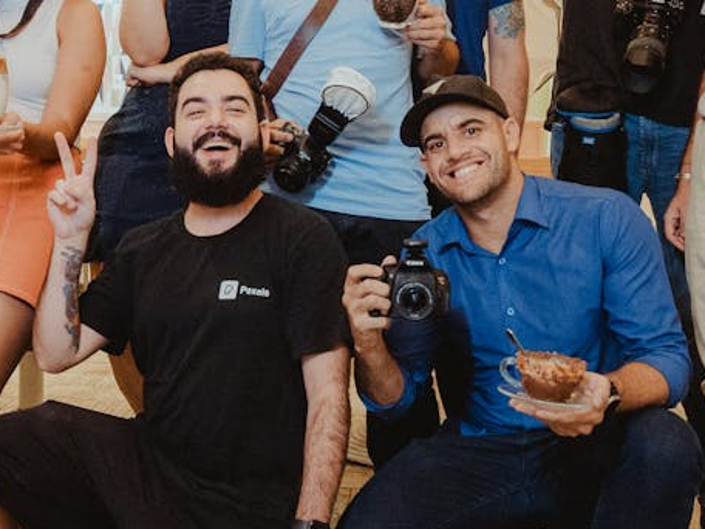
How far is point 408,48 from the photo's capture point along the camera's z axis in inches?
88.5

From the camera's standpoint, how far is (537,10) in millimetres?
4565

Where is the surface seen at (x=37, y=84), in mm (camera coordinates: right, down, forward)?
(-633, -362, 2164)

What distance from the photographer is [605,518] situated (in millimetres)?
1942

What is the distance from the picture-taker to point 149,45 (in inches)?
94.4

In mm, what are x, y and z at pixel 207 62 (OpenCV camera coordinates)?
(-261, -363, 1959)

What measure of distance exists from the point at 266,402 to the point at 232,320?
157 mm

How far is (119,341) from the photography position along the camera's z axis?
2.08 meters

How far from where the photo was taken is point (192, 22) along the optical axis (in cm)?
241

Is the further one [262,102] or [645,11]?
[645,11]

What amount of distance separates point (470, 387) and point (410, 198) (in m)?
0.39

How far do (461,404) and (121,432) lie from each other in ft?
2.14

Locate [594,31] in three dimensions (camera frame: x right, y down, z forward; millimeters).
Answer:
(535, -518, 2476)

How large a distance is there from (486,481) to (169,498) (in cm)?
57

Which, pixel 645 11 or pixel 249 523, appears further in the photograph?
pixel 645 11

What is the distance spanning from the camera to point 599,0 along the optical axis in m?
2.48

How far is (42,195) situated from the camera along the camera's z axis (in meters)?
2.18

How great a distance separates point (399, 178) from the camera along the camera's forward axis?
2.22 meters

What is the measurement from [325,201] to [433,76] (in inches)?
14.2

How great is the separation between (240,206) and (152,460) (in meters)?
0.48
